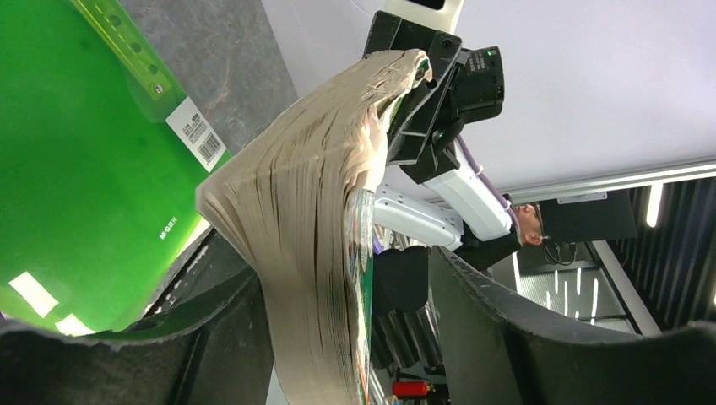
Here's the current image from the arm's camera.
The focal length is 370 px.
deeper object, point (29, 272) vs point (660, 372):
Point (29, 272)
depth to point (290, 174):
100 mm
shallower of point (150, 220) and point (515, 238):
Point (150, 220)
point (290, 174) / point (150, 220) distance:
290 mm
